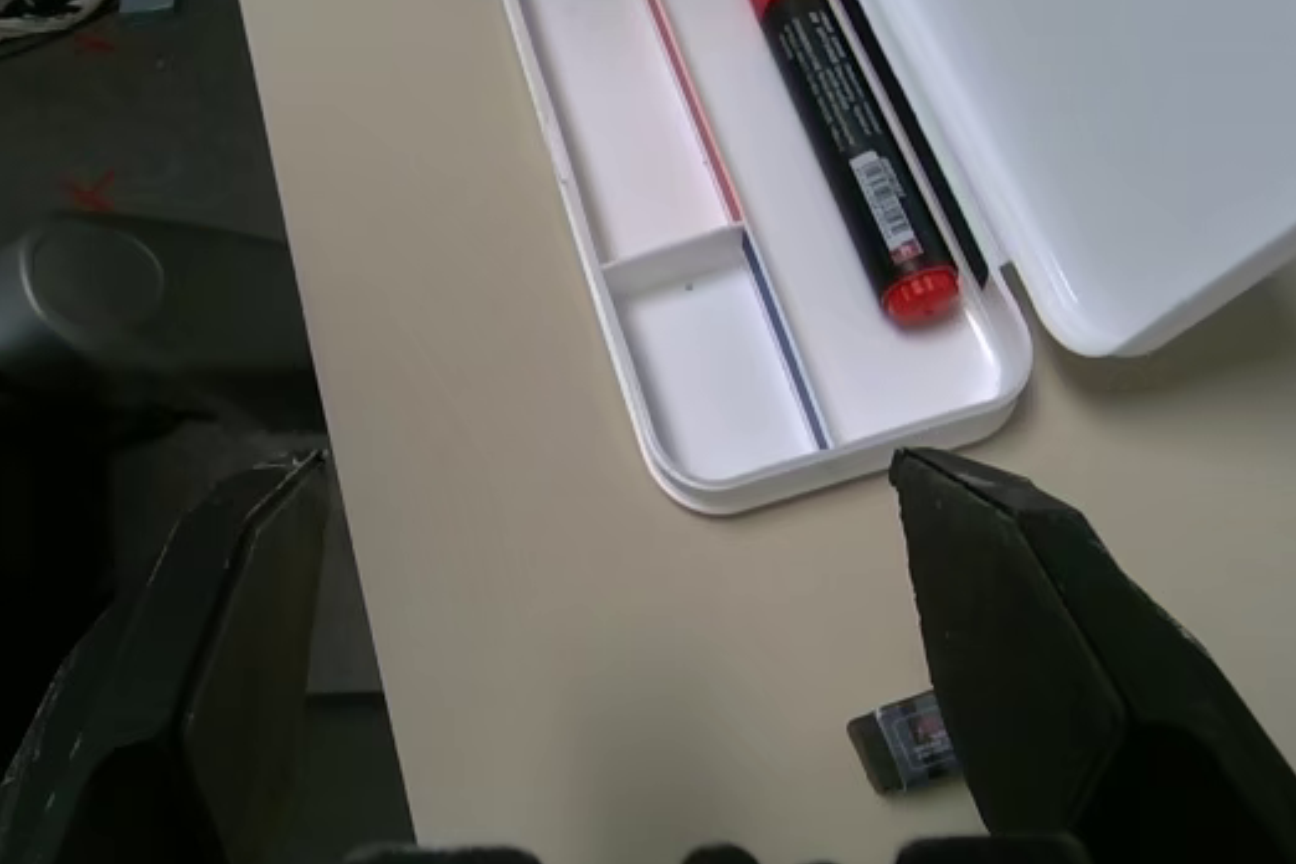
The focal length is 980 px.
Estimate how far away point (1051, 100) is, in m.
0.211
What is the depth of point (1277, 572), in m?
0.199
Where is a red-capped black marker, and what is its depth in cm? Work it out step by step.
Position in the image: (895, 237)
Endpoints: (809, 134), (876, 101)
Apparent span = √((876 - 809)² + (134 - 101)²) = 75 px
Actual span ≈ 1.7 cm
Distance from the camera = focal length · actual span / apparent span = 980 · 1.7 / 75 = 22.2 cm
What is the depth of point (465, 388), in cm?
24.4
